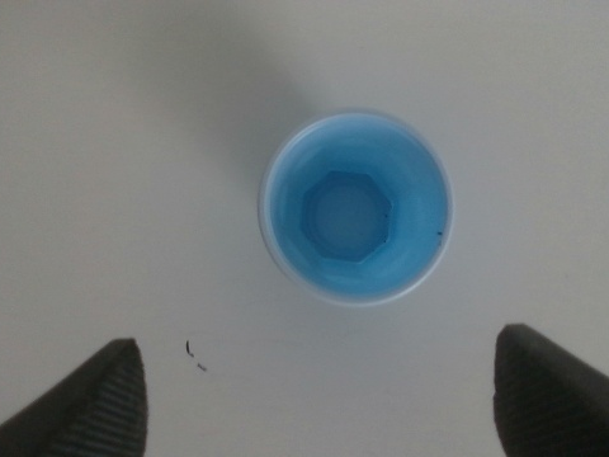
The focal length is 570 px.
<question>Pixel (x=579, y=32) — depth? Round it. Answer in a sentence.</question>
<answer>Measured from the camera, pixel (x=579, y=32) is 29 centimetres away.</answer>
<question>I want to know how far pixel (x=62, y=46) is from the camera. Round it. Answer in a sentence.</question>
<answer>Pixel (x=62, y=46) has a depth from the camera of 29 centimetres.</answer>
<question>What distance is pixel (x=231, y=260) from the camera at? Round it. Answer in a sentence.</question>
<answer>The distance between the lens and pixel (x=231, y=260) is 28 centimetres.</answer>
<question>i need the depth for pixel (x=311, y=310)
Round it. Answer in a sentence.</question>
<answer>Pixel (x=311, y=310) lies at roughly 28 centimetres from the camera.</answer>
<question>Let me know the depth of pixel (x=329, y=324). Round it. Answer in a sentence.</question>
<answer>From where the picture was taken, pixel (x=329, y=324) is about 28 centimetres away.</answer>
